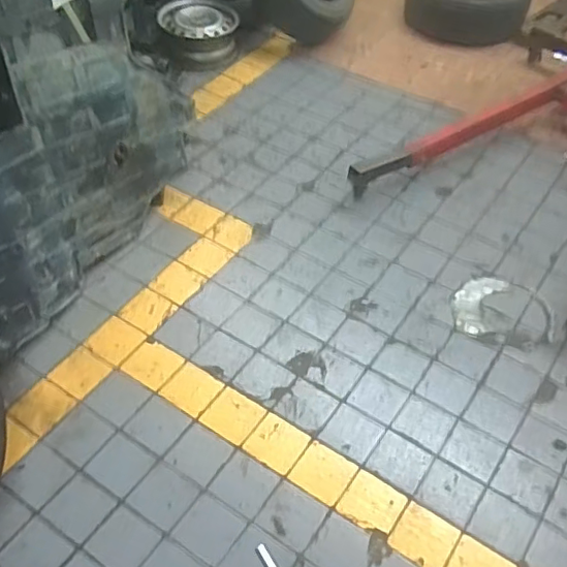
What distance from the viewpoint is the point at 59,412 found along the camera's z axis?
64.38 inches

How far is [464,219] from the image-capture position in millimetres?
2336

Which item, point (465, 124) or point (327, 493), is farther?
point (465, 124)

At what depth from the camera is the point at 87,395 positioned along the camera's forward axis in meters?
1.670

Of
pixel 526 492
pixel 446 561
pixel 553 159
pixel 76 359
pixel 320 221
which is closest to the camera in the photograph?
pixel 446 561

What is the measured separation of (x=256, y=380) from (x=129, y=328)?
1.471ft

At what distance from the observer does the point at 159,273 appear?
202.7 cm

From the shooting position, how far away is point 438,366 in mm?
1839

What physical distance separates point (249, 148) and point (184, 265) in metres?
0.741

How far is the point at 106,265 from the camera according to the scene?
198.6 centimetres

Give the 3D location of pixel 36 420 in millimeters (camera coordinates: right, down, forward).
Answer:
(-713, 396, 1616)

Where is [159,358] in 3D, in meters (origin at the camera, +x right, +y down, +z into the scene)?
(-0.385, 0.237, 1.784)

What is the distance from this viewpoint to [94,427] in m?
1.610

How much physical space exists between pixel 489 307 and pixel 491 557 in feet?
2.830

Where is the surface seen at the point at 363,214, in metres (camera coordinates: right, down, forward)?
(0.292, -0.244, 2.298)

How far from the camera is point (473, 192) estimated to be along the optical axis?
2.439 metres

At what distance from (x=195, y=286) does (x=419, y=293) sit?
0.764 meters

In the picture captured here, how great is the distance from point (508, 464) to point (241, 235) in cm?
117.9

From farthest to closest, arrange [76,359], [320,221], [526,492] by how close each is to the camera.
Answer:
[320,221]
[76,359]
[526,492]

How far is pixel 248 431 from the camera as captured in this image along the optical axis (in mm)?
1628

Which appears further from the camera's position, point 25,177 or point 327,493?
point 25,177

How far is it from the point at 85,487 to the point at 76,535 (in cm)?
13.0

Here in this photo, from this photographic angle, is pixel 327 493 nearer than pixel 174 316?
Yes
